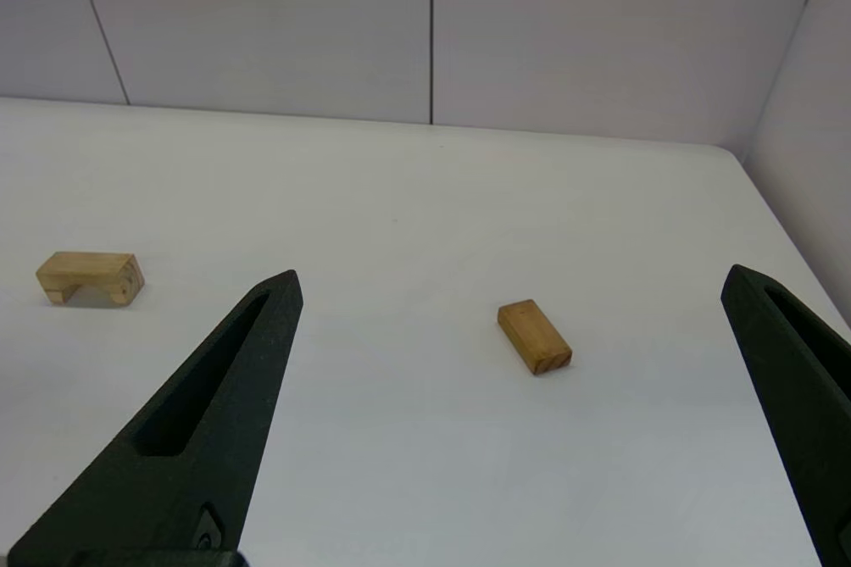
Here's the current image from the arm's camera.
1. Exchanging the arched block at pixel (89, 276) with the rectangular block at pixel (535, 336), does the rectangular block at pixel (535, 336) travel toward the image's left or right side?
left
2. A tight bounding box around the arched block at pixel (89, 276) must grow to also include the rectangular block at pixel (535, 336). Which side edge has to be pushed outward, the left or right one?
right
